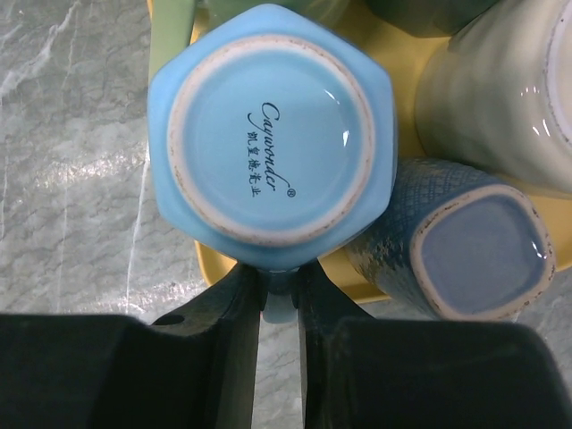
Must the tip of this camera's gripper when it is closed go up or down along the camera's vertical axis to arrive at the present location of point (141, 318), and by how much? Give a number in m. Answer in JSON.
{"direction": "down", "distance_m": 0.044}

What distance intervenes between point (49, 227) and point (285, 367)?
0.520ft

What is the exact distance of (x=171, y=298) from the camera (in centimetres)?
20.4

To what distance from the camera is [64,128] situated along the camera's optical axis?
0.19m

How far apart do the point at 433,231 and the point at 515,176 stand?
0.159 feet

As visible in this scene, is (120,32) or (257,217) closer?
(257,217)

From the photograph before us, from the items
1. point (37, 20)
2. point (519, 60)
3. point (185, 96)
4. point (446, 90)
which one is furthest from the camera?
point (37, 20)

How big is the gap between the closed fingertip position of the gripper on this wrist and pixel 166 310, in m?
0.10

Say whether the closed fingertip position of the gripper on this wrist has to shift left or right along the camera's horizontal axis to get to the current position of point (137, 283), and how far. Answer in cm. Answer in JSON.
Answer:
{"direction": "left", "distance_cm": 8.4}

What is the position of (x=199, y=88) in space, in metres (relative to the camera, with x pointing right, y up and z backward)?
(-0.020, 0.027, -0.077)

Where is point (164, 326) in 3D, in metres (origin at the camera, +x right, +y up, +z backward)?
(-0.025, -0.022, -0.068)

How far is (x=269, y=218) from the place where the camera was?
0.271 ft

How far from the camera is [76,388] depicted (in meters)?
0.03

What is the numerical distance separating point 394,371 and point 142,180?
0.619ft

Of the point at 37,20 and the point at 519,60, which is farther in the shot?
the point at 37,20

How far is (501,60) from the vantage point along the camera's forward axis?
11.1cm

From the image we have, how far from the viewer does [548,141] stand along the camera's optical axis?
10.6 cm

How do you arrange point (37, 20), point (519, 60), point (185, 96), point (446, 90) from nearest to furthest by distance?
point (185, 96), point (519, 60), point (446, 90), point (37, 20)

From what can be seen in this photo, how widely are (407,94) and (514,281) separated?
11.5 cm

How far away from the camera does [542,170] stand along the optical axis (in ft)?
0.37

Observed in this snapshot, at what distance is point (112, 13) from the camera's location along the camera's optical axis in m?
0.18

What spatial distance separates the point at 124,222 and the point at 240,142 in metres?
0.14

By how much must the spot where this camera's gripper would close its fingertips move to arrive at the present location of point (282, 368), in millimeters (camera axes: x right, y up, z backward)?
(-1, -76, -63)

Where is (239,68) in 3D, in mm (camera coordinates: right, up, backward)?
(-12, 32, -77)

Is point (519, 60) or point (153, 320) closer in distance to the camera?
point (519, 60)

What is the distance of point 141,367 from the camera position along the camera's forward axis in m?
0.04
